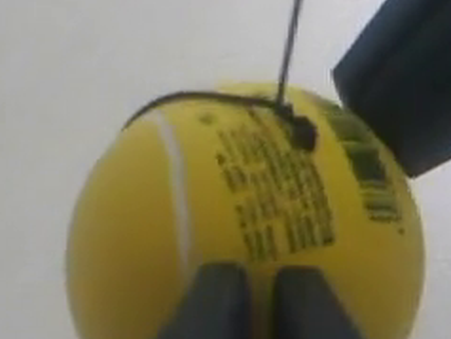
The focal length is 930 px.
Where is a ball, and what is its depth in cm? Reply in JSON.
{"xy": [205, 182], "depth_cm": 12.2}
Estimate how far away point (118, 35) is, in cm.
35.7
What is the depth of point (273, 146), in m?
0.129
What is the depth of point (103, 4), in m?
0.372
